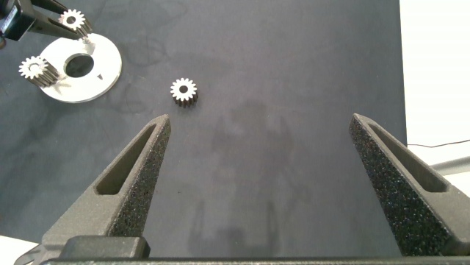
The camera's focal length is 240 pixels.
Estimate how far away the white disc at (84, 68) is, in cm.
40.2
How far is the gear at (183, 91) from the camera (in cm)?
40.0
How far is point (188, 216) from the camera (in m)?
0.352
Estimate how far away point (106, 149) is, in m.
0.375
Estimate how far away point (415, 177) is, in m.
0.090
